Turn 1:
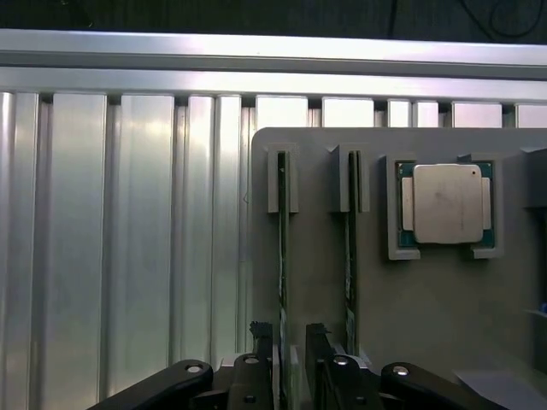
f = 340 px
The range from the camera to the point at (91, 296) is 7.7 inches.
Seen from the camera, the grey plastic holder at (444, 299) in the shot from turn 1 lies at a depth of 7.5 inches.
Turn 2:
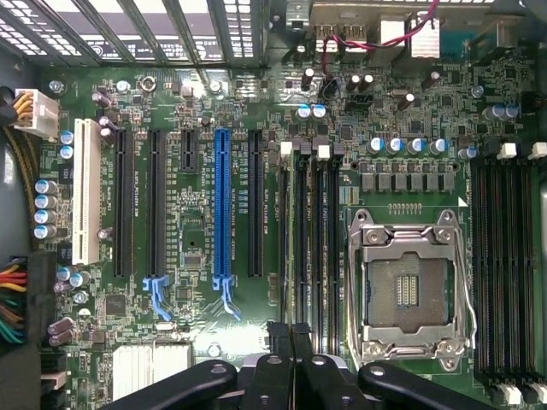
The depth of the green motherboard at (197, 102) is 8.4 inches.
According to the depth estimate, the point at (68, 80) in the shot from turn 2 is 8.3 inches from the camera.
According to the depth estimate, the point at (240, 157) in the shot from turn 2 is 8.4 inches from the camera.
